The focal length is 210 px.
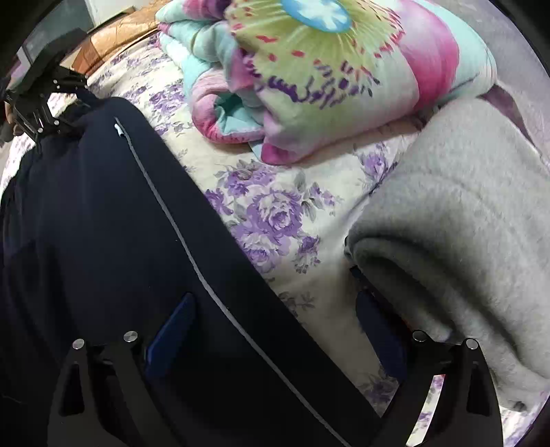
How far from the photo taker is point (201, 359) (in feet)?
0.410

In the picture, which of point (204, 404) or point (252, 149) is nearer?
point (204, 404)

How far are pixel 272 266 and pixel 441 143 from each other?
0.144 meters

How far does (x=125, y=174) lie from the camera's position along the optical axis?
0.160 meters

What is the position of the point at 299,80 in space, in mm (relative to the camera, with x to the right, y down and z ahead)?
(14, -89, 99)

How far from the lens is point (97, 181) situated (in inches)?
5.99

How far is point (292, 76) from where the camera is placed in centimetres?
9.6

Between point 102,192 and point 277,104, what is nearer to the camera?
point 277,104

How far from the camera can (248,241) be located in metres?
0.159

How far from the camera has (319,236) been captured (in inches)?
6.37

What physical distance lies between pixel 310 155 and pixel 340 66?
0.091 m

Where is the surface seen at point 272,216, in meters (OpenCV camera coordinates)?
(-0.003, -0.014, 0.164)

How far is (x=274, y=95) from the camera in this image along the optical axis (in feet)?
0.346

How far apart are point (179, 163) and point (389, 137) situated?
220 millimetres

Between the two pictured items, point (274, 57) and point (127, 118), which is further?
point (127, 118)

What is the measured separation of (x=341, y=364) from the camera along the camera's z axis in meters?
0.137

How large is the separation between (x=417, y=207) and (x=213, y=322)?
0.462 feet

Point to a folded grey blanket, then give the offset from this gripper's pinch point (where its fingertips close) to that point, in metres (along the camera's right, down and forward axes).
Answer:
(457, 220), offset (0.073, -0.042, -0.066)
